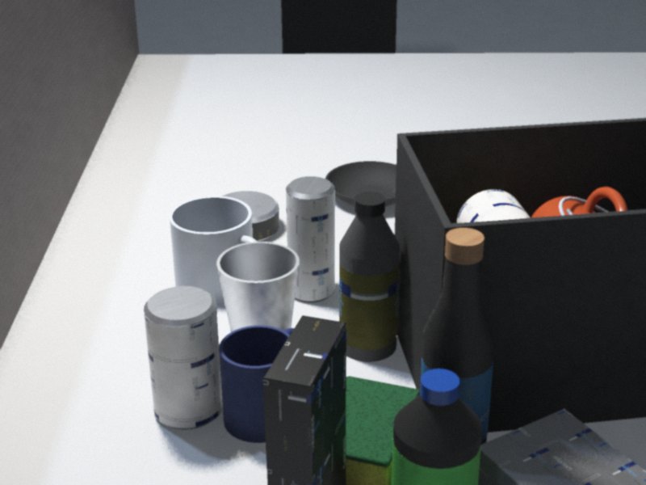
What's the depth to the spot at (237, 231)?

1.192 m.

distance the can seen at (183, 356) and the cup seen at (258, 295)

0.120 m.

Would you say the can seen at (183, 356) is behind the bowl seen at (363, 180), depth-wise, from the camera's view?

No.

In this picture, how far from the camera is the cup seen at (258, 295)?

1.073 m.

